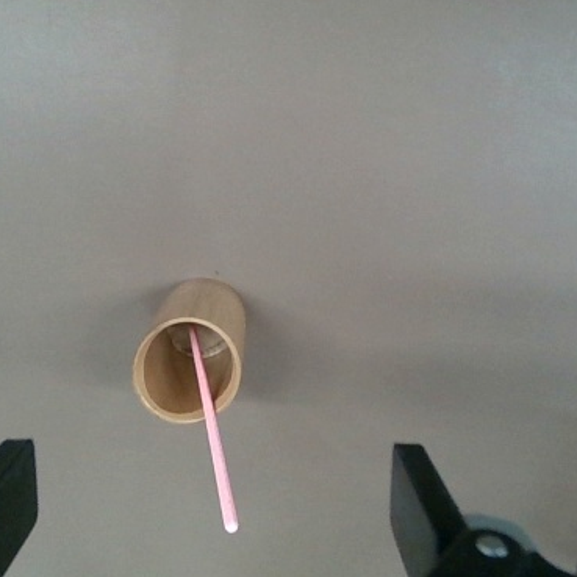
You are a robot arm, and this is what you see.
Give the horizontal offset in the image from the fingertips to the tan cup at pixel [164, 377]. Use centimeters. Left by 6.1 cm.
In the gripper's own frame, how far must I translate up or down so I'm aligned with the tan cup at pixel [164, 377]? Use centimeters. Down by 8.8 cm.
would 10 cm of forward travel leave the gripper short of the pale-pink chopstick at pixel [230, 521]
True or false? True.
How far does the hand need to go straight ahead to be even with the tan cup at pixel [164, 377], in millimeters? Approximately 305 mm.
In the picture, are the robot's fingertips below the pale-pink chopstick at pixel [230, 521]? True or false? False.
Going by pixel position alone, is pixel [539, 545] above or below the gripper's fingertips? Below.
